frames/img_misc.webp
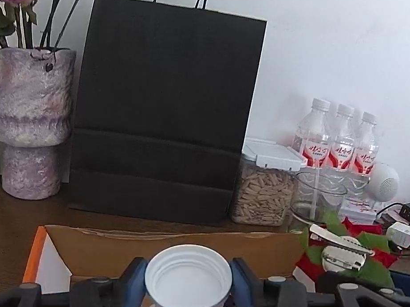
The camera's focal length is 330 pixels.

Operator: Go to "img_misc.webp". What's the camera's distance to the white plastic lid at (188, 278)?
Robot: 138 millimetres
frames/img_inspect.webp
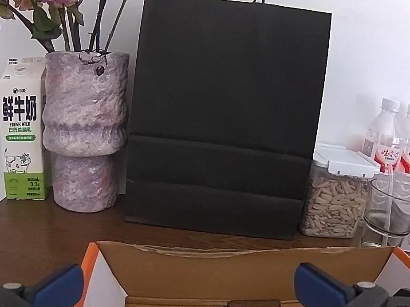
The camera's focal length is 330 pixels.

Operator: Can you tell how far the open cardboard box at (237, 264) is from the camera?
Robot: 309 millimetres
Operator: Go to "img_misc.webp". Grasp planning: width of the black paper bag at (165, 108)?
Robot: 251 millimetres
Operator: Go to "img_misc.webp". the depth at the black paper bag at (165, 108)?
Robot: 467 millimetres
